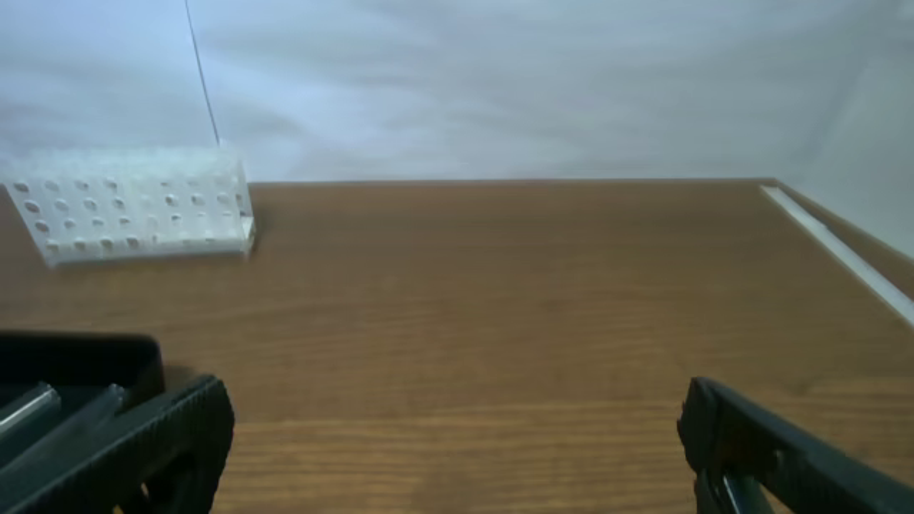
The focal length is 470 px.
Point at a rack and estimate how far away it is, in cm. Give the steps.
Location: (136, 207)
Opposite edges: (124, 151), (131, 258)
Size in pixels = √((131 - 124)² + (258 - 151)²) = 107 px
Actual size ≈ 9.9 cm
Distance from the camera = focal length × actual size / size in pixels = 470 × 9.9 / 107 = 43.5 cm
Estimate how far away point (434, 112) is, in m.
0.587
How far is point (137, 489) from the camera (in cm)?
7.2
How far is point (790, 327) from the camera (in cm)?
40.2
